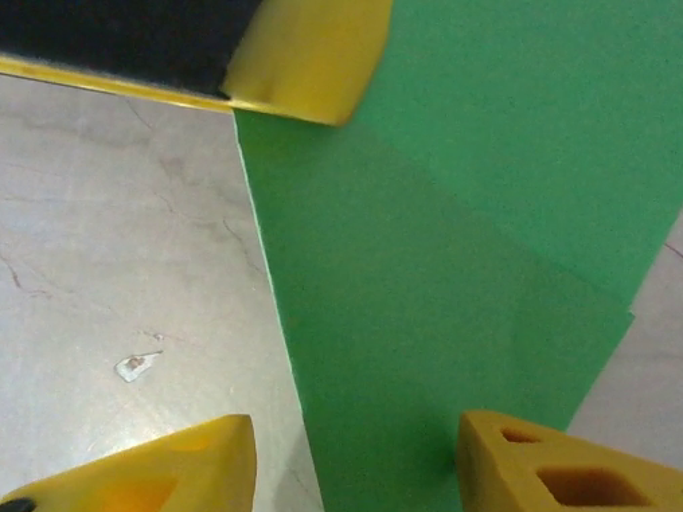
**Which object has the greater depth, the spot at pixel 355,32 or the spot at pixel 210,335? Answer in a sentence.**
Of the spot at pixel 355,32 and the spot at pixel 210,335, the more distant from the viewpoint is the spot at pixel 210,335.

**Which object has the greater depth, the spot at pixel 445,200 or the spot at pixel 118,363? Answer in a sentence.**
Of the spot at pixel 445,200 and the spot at pixel 118,363, the more distant from the viewpoint is the spot at pixel 118,363.

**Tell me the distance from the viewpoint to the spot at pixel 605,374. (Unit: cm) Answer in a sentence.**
The camera is separated from the spot at pixel 605,374 by 10.6 centimetres.

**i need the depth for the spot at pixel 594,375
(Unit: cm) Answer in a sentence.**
Measured from the camera, the spot at pixel 594,375 is 10.5 centimetres away.

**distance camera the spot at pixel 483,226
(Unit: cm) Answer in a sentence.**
The scene depth at the spot at pixel 483,226 is 10.2 centimetres.

